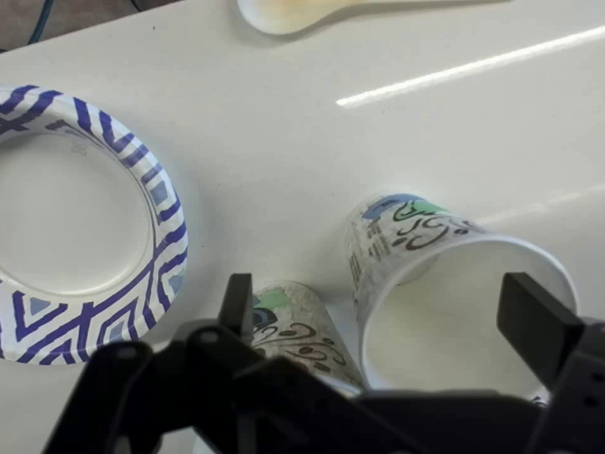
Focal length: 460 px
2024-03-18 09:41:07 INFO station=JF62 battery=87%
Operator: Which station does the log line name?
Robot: Station JF62
Operator: The patterned paper plate at pixel column 69, row 214 to the surface at column 86, row 136, how far? Give it in inches. Format: JSON
Robot: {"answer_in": 2.1}
Operator: i need the depth for the surface at column 312, row 181
Give it in inches. Format: JSON
Robot: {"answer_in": 10.8}
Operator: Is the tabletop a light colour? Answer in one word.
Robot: Yes
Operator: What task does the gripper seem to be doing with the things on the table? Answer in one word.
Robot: Grasping
Operator: How far off is the patterned paper plate at pixel column 69, row 214 from whoever took this picture? Give it in inches. Format: JSON
Robot: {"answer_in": 10.3}
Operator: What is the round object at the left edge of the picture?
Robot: It is a white plate with a blue geometric pattern around its rim.
Operator: need distance the surface at column 239, row 170 to the surface at column 163, row 93
Give it in inches. Format: JSON
Robot: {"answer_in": 2.3}
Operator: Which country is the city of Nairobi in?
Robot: Nairobi is in Kenya.
